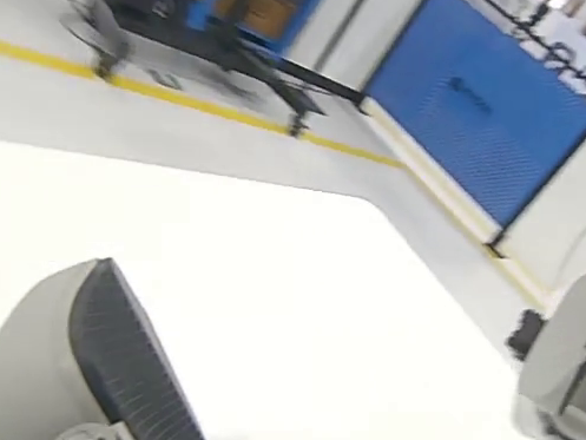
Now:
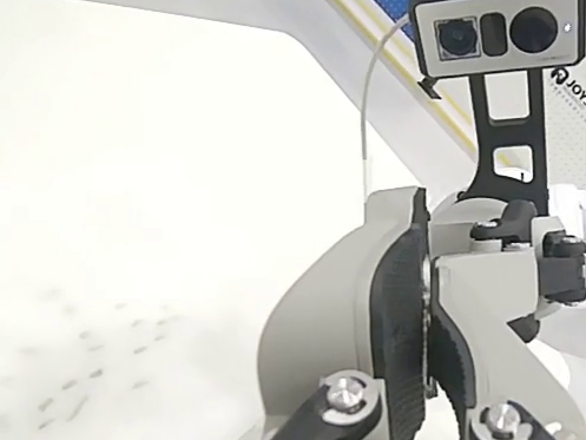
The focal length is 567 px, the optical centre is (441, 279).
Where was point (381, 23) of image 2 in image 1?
[452, 192]
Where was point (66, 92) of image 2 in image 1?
[174, 244]
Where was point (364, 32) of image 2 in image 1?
[436, 200]
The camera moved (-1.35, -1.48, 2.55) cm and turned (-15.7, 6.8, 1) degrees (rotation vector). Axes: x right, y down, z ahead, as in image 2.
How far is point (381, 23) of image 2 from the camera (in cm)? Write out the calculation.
Same point in image 1: (452, 192)
Lens distortion: small
Corrected for the turn = (452, 192) rotated by (15.7, -6.8, -1) degrees = (379, 21)
Disparity in x = 379 - 381 = -2 px, too small to triangulate
Depth ≈ 332.5 cm
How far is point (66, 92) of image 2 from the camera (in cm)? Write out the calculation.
Same point in image 1: (174, 244)
Lens distortion: too large to triangulate
Depth ≈ 40.0 cm
